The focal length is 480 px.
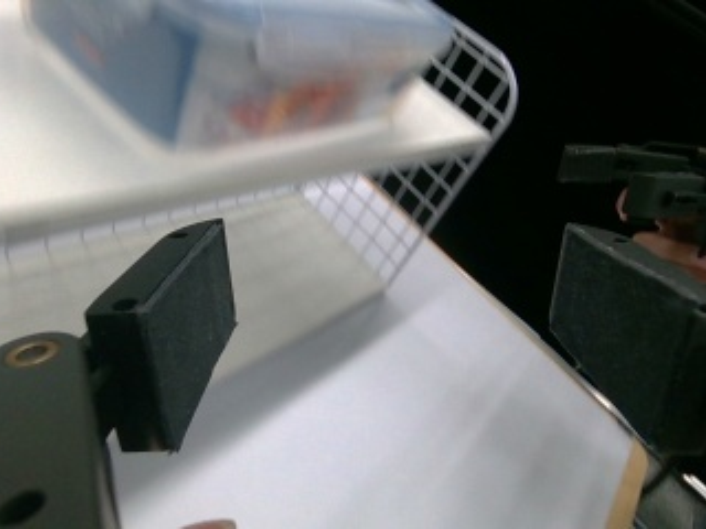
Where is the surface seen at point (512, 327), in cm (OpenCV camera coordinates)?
(19.8, 7.8, 58.8)

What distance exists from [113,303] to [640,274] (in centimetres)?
8.8

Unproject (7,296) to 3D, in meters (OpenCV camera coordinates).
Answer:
(-0.233, 0.022, 0.325)

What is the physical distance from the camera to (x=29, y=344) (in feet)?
0.233

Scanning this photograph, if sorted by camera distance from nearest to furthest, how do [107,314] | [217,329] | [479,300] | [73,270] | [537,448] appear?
[107,314] < [217,329] < [73,270] < [537,448] < [479,300]

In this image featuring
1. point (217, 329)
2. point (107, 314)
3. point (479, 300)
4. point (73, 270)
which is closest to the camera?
point (107, 314)

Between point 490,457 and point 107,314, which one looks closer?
point 107,314

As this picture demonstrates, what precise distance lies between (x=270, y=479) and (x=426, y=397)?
172mm

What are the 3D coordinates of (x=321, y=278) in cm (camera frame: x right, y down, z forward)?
(-3.1, 1.4, 47.4)

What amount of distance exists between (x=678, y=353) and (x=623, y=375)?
0.046 ft

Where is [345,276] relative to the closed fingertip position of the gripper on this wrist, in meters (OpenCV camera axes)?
(-0.015, 0.017, 0.387)

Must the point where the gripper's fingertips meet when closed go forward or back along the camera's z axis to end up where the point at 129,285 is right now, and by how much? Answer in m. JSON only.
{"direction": "back", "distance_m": 0.029}

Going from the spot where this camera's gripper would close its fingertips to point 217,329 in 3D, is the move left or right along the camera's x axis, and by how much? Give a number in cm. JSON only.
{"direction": "left", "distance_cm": 3.5}

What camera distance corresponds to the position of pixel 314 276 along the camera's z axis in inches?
18.64

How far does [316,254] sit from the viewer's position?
0.498 metres

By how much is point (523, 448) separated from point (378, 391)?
0.524ft

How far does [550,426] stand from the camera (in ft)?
1.623

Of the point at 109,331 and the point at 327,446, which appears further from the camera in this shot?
the point at 327,446

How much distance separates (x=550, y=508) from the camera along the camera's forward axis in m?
0.420

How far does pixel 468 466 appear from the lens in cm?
41.2

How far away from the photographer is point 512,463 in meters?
0.436

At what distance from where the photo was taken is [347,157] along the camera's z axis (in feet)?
0.874

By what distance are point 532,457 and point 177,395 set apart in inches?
17.81

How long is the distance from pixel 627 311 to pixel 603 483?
48.4 centimetres

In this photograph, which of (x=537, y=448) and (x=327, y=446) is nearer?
(x=327, y=446)

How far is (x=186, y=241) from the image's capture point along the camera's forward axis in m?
0.096

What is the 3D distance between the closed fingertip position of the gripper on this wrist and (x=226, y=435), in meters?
0.276
